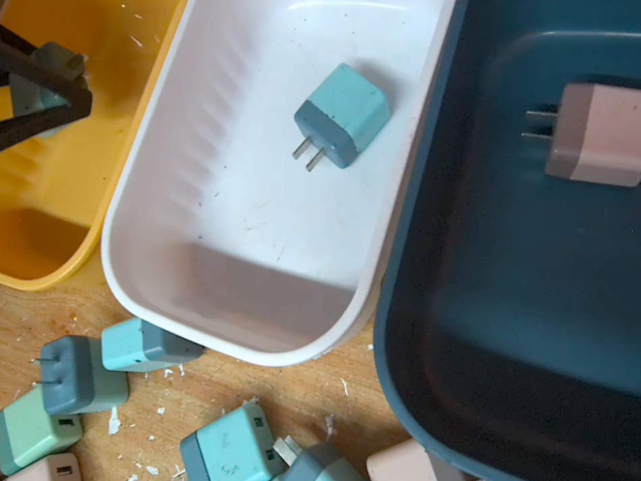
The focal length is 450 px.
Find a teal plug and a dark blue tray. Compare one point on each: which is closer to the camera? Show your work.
Teal plug: pixel (343, 114), depth: about 27.1 cm
Dark blue tray: pixel (625, 344), depth: about 22.5 cm
Compare the depths: 22.5 < 27.1
Answer: dark blue tray
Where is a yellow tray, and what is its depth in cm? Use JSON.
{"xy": [15, 212], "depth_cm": 36.4}
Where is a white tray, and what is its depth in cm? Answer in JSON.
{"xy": [244, 243], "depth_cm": 30.4}
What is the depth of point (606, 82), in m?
0.256
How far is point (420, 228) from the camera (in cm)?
22.2
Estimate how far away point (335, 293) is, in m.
0.278
